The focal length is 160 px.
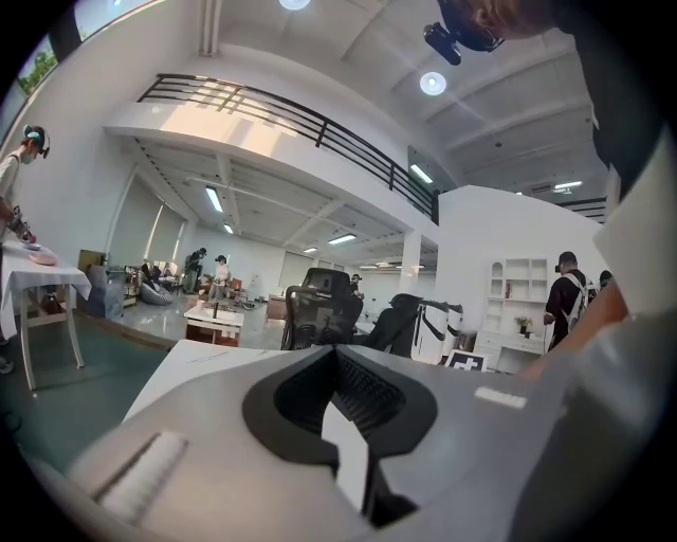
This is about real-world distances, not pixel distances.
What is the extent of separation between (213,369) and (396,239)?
13.832ft

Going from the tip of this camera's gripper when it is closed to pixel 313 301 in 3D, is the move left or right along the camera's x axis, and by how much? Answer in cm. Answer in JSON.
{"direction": "left", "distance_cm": 16.3}

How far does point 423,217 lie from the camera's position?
119.46 inches

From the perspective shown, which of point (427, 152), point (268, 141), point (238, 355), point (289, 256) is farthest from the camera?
point (289, 256)

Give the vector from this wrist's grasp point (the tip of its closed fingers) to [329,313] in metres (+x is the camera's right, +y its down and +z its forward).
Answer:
(-0.059, 0.249, 0.950)

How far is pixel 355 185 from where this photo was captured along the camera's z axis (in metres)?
2.18

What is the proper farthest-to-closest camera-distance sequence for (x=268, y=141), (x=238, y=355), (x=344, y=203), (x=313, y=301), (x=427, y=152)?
(x=427, y=152) → (x=344, y=203) → (x=268, y=141) → (x=313, y=301) → (x=238, y=355)

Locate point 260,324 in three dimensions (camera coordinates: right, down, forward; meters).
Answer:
(-1.961, 1.421, 3.771)

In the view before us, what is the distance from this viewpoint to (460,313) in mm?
2287

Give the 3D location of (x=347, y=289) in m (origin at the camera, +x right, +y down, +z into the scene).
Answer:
(0.070, 0.136, 1.063)

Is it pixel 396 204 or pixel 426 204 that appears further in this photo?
pixel 426 204

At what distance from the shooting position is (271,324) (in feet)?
13.04

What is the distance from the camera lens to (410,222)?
283.0cm

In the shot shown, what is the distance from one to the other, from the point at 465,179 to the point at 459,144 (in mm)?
1470

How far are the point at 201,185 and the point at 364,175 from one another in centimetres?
346.6

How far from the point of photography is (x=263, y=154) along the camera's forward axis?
1549mm

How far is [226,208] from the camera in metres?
3.66

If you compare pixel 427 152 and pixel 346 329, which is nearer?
pixel 346 329

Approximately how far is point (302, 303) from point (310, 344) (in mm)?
304

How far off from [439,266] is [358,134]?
3262 millimetres

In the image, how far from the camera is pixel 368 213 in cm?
310.1

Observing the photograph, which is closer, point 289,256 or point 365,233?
point 365,233

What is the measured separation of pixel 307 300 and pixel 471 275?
125.73 inches

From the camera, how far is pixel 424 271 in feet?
17.21

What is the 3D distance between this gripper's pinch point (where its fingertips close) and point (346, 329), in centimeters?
103.7

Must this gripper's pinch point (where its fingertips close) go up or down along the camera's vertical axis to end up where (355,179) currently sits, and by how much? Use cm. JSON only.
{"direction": "up", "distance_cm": 138.4}

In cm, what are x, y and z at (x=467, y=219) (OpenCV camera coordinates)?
(284.3, -108.9, 285.5)
